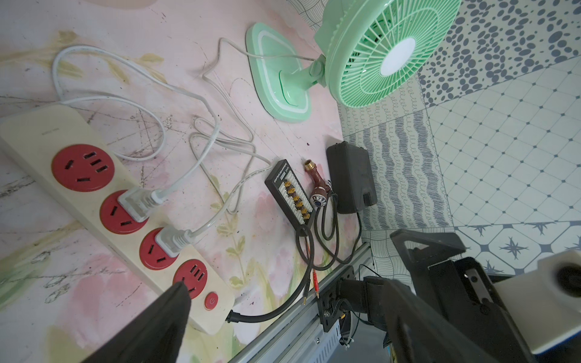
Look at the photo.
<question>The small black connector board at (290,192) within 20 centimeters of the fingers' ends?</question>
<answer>No</answer>
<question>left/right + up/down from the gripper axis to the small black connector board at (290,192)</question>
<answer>Right: 0.8 centimeters and down: 11.8 centimeters</answer>
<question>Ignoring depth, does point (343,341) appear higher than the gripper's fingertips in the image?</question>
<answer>No</answer>
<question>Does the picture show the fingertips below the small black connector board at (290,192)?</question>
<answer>Yes</answer>
